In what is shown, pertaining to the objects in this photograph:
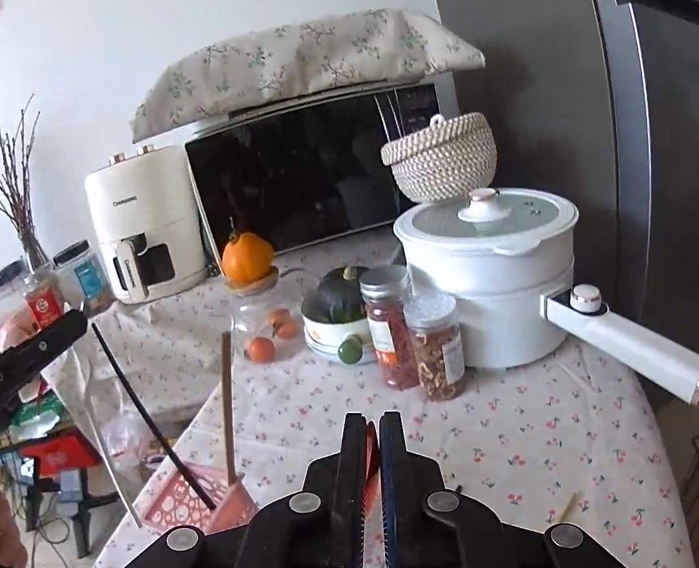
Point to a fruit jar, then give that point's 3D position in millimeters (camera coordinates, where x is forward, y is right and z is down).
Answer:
(260, 321), at (616, -141, 58)

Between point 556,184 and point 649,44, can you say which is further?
point 556,184

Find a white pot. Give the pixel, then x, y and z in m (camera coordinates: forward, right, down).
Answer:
[492,289], at (0.408, 0.153, 0.004)

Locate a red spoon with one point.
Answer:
(371, 454)

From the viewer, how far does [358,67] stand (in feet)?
1.920

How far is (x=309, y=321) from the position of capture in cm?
54.8

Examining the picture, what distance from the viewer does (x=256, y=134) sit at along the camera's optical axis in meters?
0.619

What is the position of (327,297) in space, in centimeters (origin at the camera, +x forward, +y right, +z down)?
(56.3, -3.1, 1.9)

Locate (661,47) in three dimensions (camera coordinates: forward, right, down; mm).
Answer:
(354, 425, -353)

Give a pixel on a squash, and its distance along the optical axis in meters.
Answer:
(333, 297), 0.556 meters

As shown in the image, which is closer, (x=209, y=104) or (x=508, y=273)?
(x=508, y=273)

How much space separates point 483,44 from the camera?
717 millimetres

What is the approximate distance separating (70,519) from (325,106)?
1023 mm

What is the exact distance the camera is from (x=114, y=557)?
12.22 inches

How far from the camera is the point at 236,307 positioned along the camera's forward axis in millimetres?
597

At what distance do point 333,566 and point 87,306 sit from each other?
87.6 cm

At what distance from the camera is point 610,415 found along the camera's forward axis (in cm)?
34.7

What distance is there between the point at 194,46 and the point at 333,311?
2.508ft

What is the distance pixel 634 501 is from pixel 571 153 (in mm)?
554

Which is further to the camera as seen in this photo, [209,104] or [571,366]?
[209,104]

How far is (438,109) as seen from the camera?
2.130 feet
